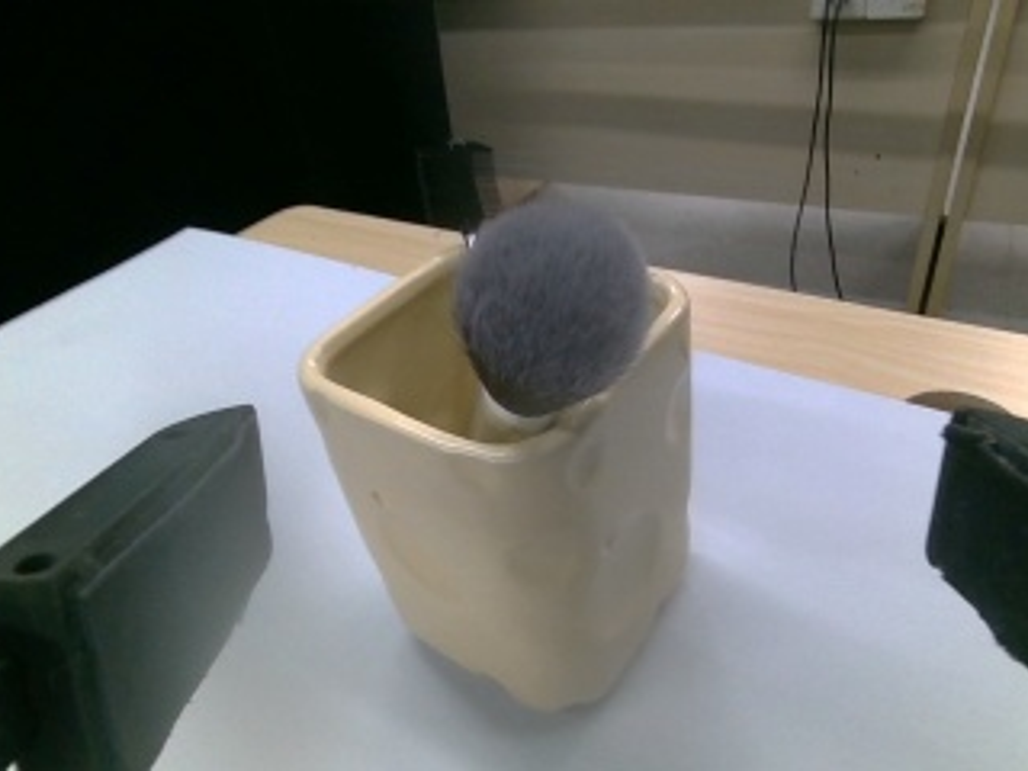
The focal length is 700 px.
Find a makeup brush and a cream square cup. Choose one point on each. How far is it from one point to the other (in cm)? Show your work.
Makeup brush: at (554, 281), depth: about 10.6 cm
Cream square cup: at (525, 534), depth: about 14.8 cm
Difference across the image: about 4.8 cm
Depth difference = 14.8 - 10.6 = 4.2 cm
Distance = sqrt(difference across the image^2 + depth difference^2) = sqrt(4.8^2 + 4.2^2) = 6.4 cm
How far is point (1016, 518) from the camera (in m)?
0.08
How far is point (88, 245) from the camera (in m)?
0.93
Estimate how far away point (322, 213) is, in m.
0.60
